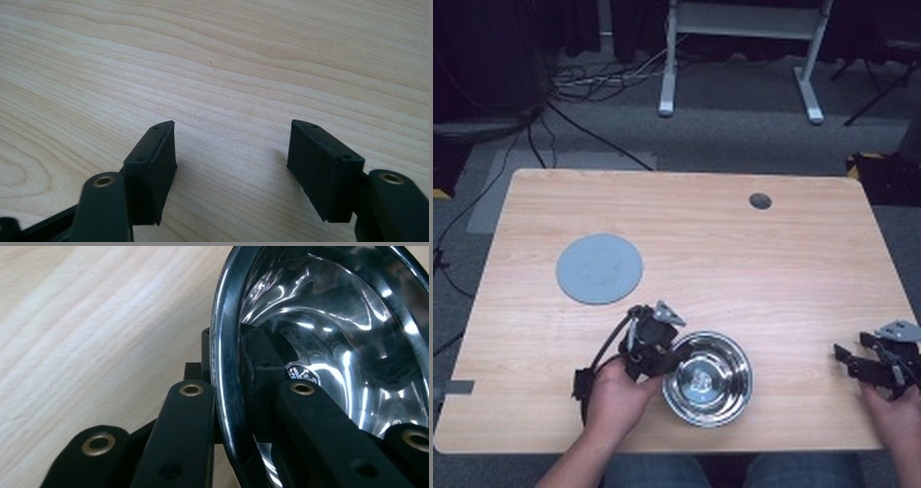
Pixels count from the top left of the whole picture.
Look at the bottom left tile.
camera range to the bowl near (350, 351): 0.165 m.
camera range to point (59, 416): 0.129 m.
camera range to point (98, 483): 0.052 m.
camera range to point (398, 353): 0.163 m.
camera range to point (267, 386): 0.085 m.
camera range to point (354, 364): 0.165 m.
